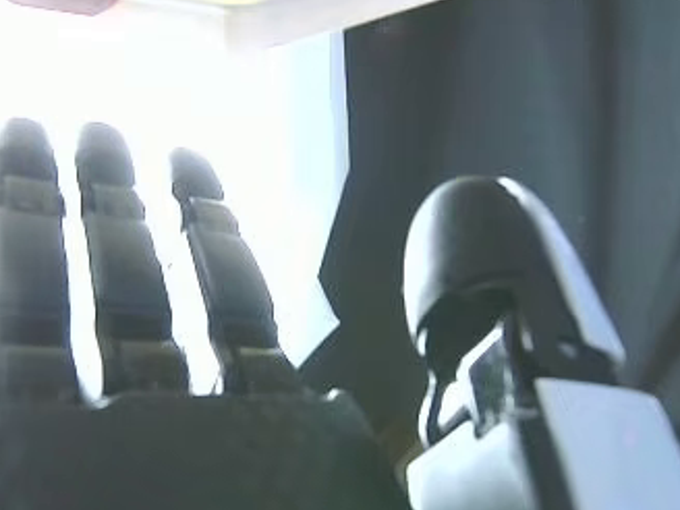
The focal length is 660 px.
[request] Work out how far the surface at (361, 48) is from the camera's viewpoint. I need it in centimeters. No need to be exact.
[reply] ~93 cm
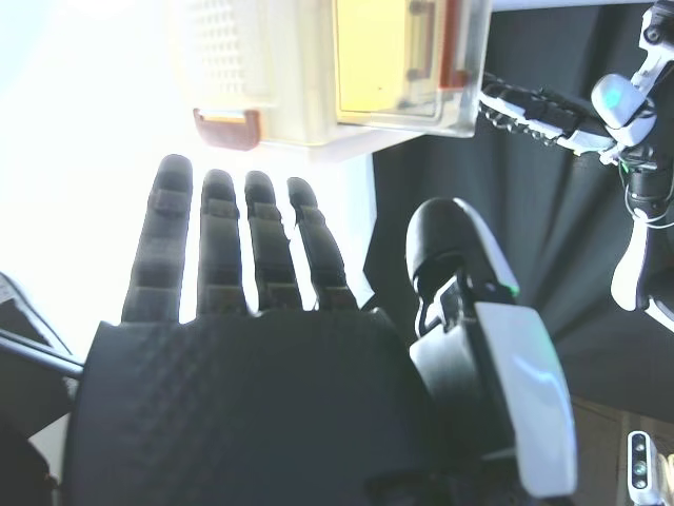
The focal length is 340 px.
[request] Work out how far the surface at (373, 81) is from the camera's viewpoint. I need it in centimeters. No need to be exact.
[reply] ~20 cm
